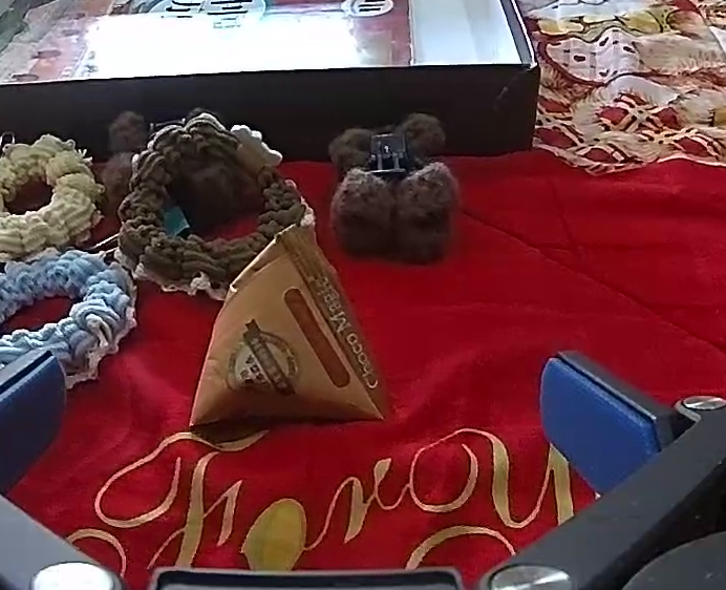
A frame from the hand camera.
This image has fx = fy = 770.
Operator: depth check: the point at (484, 307) vs the triangular packet located at (291, 348), which is farther
a: the point at (484, 307) b: the triangular packet located at (291, 348)
Robot: a
Operator: Report the depth value at the point at (300, 62).
a: 4.4 cm b: 37.9 cm c: 9.0 cm d: 18.5 cm
Robot: b
Operator: Which is the more distant of the point at (244, 64) and the point at (135, 405)?
a: the point at (135, 405) b: the point at (244, 64)
Robot: b
Operator: Between the point at (269, 12) and the point at (57, 182), which is at greater depth?
a: the point at (269, 12) b: the point at (57, 182)
Robot: a
Operator: Need depth of the point at (7, 342) from the camera.
a: 22.0 cm b: 45.6 cm
Robot: a
Operator: Between the point at (244, 64) and the triangular packet located at (291, 348), what's the distance?
a: 31.0 cm b: 21.8 cm
Robot: b
